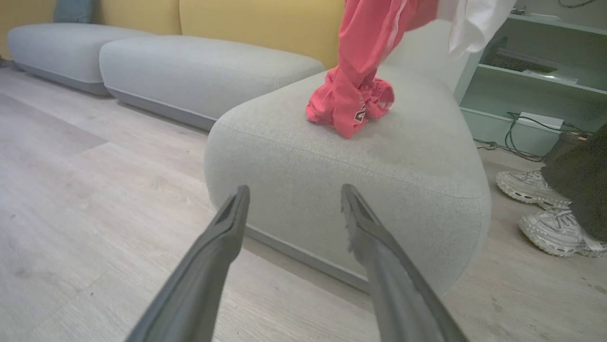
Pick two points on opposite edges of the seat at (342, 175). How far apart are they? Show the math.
Physical size ≈ 57.6 cm
Opposite edges: (204, 165), (488, 186)
Apparent size = √((488 − 204)² + (186 − 165)²) = 285 px
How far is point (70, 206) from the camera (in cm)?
70.1
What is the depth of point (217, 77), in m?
0.972
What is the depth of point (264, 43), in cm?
149.1
